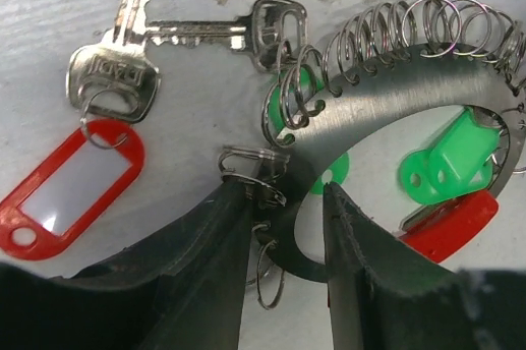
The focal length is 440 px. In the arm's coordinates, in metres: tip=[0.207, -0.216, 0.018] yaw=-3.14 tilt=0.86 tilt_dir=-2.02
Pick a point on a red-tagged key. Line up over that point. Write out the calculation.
Red-tagged key: pixel (77, 181)
Spot straight below the gripper: (276, 184)
Error right in the picture: about -0.063 m
Error up in the picture: about 0.007 m
Picture right, in the arm's axes = (cos(yaw), sin(yaw)) = (cos(-3.14), sin(-3.14)) = (-1.000, -0.002)
Picture up, in the arm's axes = (-sin(yaw), cos(yaw)) = (0.002, -1.000)
Move = error right * picture right + error up * picture up = -0.063 * (-1.000, -0.002) + 0.007 * (0.002, -1.000) = (0.063, -0.007) m
Goal = tip + move = (0.207, -0.216) + (0.063, -0.007) = (0.270, -0.223) m
Length of the move = sqrt(0.063^2 + (-0.007)^2) = 0.063 m
Lined up before the move (within 0.02 m)? 0.063 >= 0.02, so no
